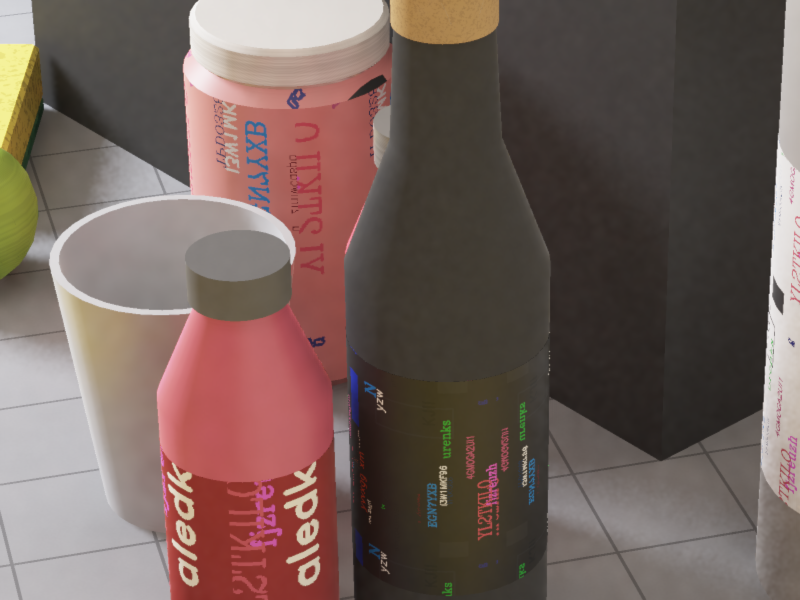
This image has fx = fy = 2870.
Operator: Give me the depth of the bottle @ column 247, row 434. Roughly is fine.
Robot: Estimated at 82 cm.
Operator: From where this photo was taken, how far away is the spot at pixel column 176, row 431? Roughly is fine.
Robot: It's roughly 83 cm from the lens.
Operator: Say the depth of the spot at pixel column 184, row 177. Roughly is fine.
Robot: Roughly 117 cm from the viewpoint.
Operator: Quick one: the spot at pixel column 482, row 59 or the spot at pixel column 177, row 111, which is farther out from the camera?
Robot: The more distant is the spot at pixel column 177, row 111.
Operator: I'd like the distance from the camera to the spot at pixel column 627, row 370. Roughly is fine.
Robot: 99 cm, roughly.
Operator: Estimate the distance from the camera to the spot at pixel column 341, row 270. Roughly is fine.
Robot: Somewhere near 101 cm.
